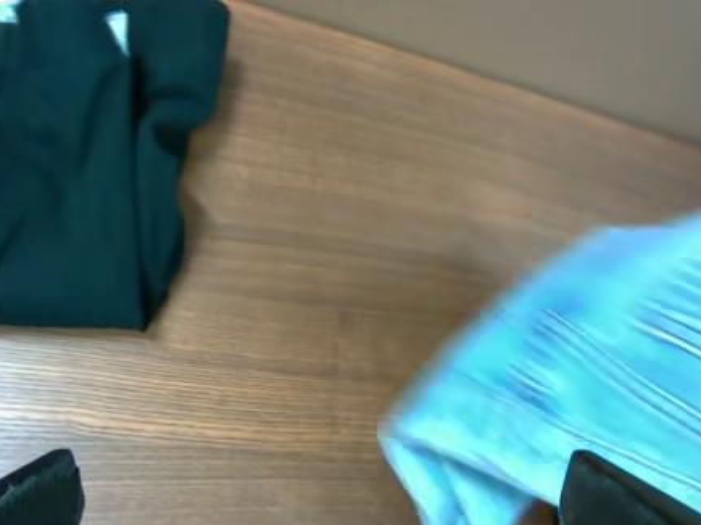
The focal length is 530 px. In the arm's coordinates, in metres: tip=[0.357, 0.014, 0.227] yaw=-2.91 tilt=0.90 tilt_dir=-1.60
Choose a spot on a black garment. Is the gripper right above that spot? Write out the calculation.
Black garment: at (0, 131)
Going straight down, the gripper lands at: (193, 500)
Offset right in the image ≈ -0.142 m
Offset up in the image ≈ 0.208 m
Image right, in the arm's axes = (cos(yaw), sin(yaw)) = (cos(-2.91), sin(-2.91)) = (-0.973, -0.230)
Image up, in the arm's axes = (-sin(yaw), cos(yaw)) = (0.230, -0.973)
Move = offset right · image right + offset up · image up = -0.142 · (-0.973, -0.230) + 0.208 · (0.230, -0.973) = (0.186, -0.170) m
Target = tip + move = (0.357, 0.014) + (0.186, -0.170) = (0.543, -0.156) m
Length of the move = √(0.186² + (-0.170)²) = 0.252 m
Lined up (within 0.02 m)? 0.252 ≥ 0.02, so no
